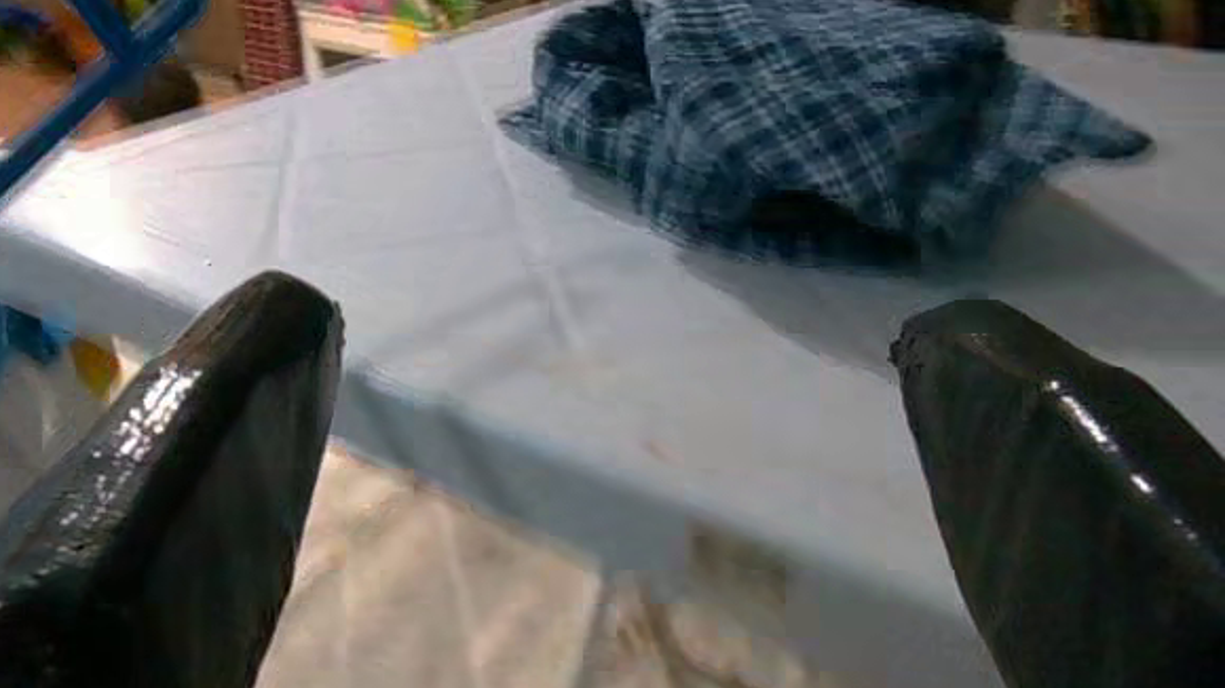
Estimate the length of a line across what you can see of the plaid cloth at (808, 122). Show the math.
Actual size ≈ 23.0 cm
Opposite edges: (540, 46), (1029, 186)
Apparent size = √((1029 − 540)² + (186 − 46)²) = 509 px
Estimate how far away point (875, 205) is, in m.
0.316
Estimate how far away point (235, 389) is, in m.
0.073
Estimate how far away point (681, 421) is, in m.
0.271
